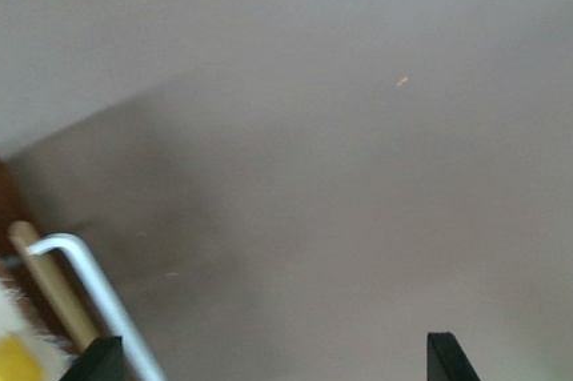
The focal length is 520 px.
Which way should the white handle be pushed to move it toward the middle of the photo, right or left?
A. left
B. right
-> B
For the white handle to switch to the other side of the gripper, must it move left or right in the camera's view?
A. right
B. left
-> A
